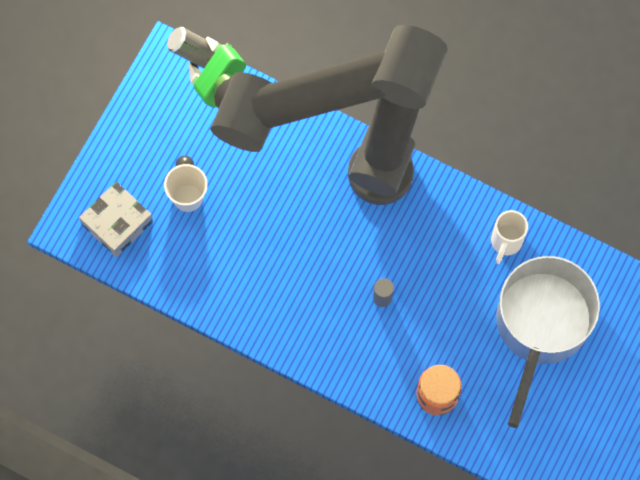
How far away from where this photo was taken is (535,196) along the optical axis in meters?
5.137

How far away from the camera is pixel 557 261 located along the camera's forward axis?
4.168 m

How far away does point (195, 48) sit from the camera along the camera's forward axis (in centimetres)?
399.9

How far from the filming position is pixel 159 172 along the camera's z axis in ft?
14.161

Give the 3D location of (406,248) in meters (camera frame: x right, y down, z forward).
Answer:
(0.180, 0.018, 4.274)

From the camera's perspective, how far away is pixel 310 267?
4261 millimetres

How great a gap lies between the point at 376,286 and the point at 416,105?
582mm

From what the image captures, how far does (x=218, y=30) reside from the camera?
17.242 feet

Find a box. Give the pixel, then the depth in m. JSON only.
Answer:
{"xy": [116, 219], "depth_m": 4.228}

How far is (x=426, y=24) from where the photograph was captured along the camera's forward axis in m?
5.265

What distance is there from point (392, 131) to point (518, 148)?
1298 mm

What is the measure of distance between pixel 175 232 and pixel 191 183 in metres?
0.109

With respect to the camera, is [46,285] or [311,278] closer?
[311,278]

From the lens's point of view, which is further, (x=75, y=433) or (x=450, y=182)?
(x=75, y=433)

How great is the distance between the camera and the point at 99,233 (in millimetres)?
4220

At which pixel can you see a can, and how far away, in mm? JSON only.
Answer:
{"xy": [190, 47], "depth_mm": 3993}

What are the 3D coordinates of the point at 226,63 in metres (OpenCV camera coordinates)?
(-0.179, -0.337, 3.921)

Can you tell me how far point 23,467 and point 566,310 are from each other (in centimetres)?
134.6

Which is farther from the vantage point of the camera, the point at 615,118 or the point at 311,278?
the point at 615,118
